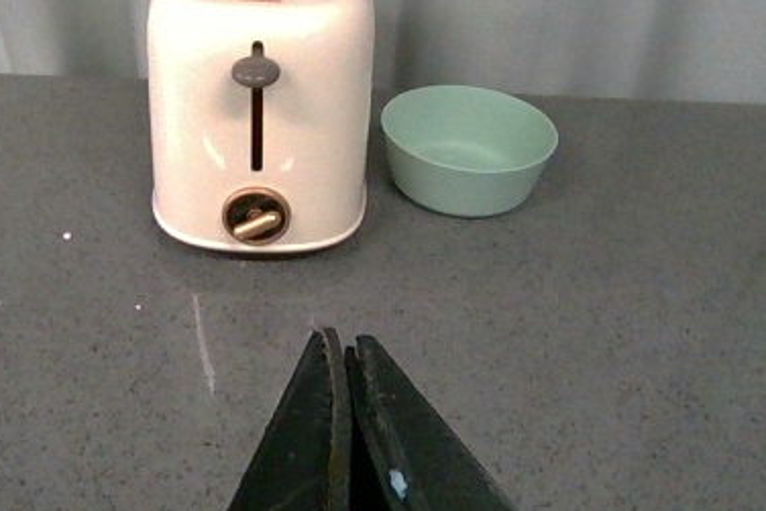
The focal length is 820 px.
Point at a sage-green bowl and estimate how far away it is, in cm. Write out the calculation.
Pixel: (471, 149)
Endpoints: (388, 151), (553, 151)
Apparent size = 553 - 388 = 165 px
True size ≈ 11.3 cm
Distance = focal length * true size / apparent size = 820 * 11.3 / 165 = 56.2 cm
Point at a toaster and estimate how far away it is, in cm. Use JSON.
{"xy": [261, 62], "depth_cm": 40.7}
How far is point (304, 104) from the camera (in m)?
0.432
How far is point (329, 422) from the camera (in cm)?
8.0
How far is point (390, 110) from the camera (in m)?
0.590
